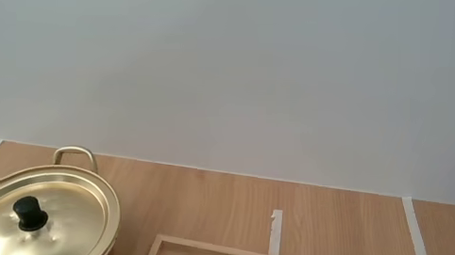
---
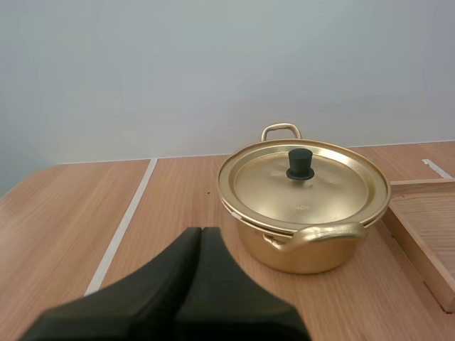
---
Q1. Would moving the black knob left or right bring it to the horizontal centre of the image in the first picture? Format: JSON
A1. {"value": "right"}

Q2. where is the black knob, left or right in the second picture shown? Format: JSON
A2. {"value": "right"}

